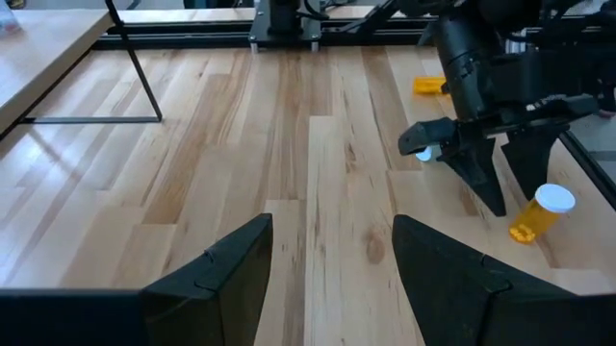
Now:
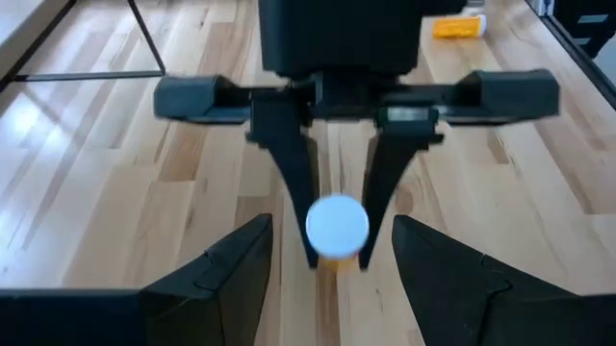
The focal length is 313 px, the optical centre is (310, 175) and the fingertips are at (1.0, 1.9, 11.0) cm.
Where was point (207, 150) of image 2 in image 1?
[191, 196]
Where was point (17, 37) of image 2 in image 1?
[28, 91]
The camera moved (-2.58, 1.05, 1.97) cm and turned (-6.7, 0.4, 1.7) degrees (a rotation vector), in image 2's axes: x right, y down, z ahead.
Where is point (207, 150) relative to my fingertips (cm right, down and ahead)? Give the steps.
In image 1: (191, 196)
Lens distortion: small
Corrected for the turn = (191, 196) rotated by (6.7, -0.4, -1.7) degrees = (189, 163)
Parallax in x = 189 - 207 = -18 px
Pixels from centre = 189 - 310 = -121 px
Depth = (focal length * move right - pixels from centre * move ahead) / parallax = (313 * (-2.58) - (-121) * 1.97) / (-18) = (-807.54 - (-238.37)) / (-18) = -569.17 / (-18) = 31.6 cm
Right of the camera = (x - centre x) * depth / focal length = (207 - 310) * 31.6 / 313 = -10.4 cm
Down from the camera = (y - centre y) * depth / focal length = (150 - 175) * 31.6 / 313 = -2.5 cm
From the fingertips = (right, down, depth) - fingertips = (-10.4, -2.5, 31.6) - (1.0, 1.9, 11.0) = (-11.4, -4.4, 20.6) cm
Between the fingers? no
